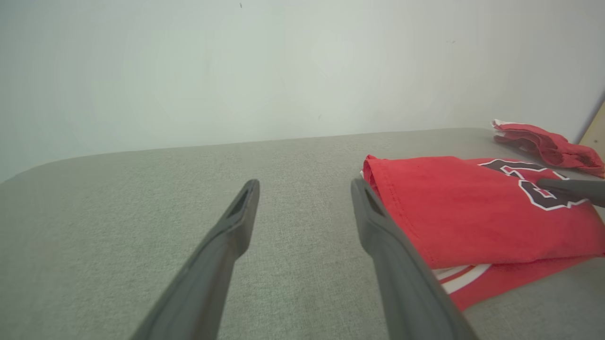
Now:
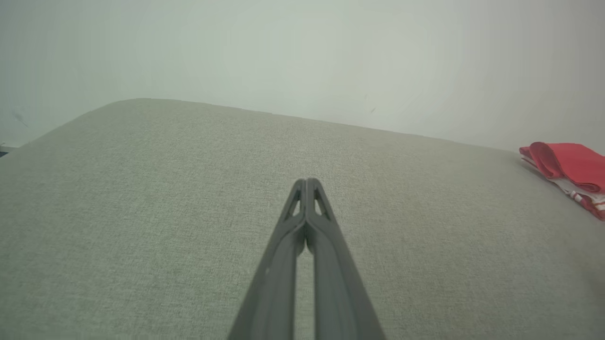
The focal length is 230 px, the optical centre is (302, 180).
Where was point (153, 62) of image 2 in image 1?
[61, 116]
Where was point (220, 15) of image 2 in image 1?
[124, 50]
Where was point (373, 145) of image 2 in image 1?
[320, 160]
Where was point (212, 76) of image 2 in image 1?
[134, 117]
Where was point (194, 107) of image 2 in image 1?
[110, 162]
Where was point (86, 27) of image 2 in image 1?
out of view
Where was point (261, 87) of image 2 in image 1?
[193, 117]
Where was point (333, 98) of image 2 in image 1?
[274, 112]
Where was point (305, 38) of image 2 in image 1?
[226, 56]
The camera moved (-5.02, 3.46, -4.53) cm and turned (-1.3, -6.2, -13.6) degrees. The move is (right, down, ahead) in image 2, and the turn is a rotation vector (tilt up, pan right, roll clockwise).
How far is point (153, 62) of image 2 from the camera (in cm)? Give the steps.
In image 1: (61, 116)
Lens distortion: too large to triangulate
Depth: about 58.6 cm
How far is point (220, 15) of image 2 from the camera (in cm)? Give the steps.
In image 1: (124, 50)
Lens distortion: too large to triangulate
Depth: about 53.6 cm
